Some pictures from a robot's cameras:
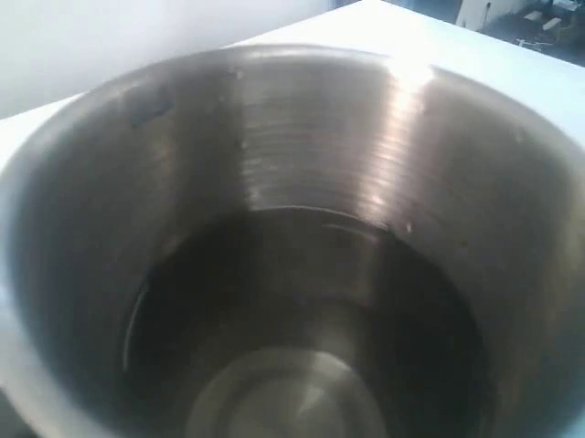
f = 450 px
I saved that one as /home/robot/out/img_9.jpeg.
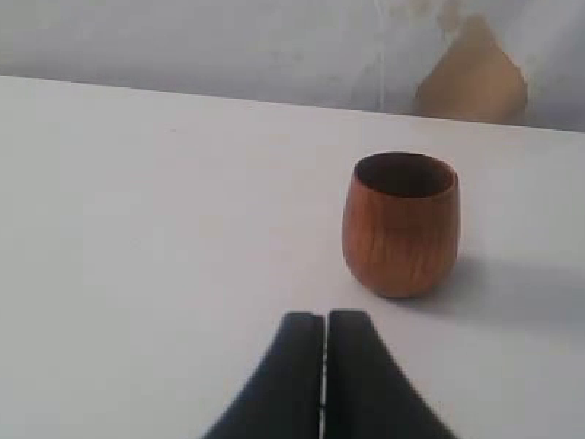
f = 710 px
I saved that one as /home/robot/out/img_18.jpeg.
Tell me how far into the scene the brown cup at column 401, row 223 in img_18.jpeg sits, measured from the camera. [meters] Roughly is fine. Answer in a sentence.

In camera coordinates, the brown cup at column 401, row 223 in img_18.jpeg has a depth of 0.42 m.

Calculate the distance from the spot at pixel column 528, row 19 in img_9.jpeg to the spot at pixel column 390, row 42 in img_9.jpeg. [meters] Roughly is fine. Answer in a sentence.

Measured point to point, the spot at pixel column 528, row 19 in img_9.jpeg and the spot at pixel column 390, row 42 in img_9.jpeg are 2.29 m apart.

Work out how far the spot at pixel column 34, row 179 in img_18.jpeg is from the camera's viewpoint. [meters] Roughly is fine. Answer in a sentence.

The spot at pixel column 34, row 179 in img_18.jpeg appears at a camera distance of 0.60 m.

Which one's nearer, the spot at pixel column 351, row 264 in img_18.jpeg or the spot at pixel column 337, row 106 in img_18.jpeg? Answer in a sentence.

The nearer to the camera, of the spot at pixel column 351, row 264 in img_18.jpeg and the spot at pixel column 337, row 106 in img_18.jpeg, is the spot at pixel column 351, row 264 in img_18.jpeg.

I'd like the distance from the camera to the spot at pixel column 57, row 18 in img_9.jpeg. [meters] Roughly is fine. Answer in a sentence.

The spot at pixel column 57, row 18 in img_9.jpeg appears at a camera distance of 0.45 m.

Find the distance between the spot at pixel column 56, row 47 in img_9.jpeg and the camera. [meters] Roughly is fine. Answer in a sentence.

The distance from the camera to the spot at pixel column 56, row 47 in img_9.jpeg is 0.46 m.

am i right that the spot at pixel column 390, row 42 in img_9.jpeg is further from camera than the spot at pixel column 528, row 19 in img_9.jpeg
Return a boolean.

false

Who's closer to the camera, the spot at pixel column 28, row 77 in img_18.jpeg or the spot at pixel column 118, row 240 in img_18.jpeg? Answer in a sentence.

Out of the spot at pixel column 28, row 77 in img_18.jpeg and the spot at pixel column 118, row 240 in img_18.jpeg, closest to the camera is the spot at pixel column 118, row 240 in img_18.jpeg.

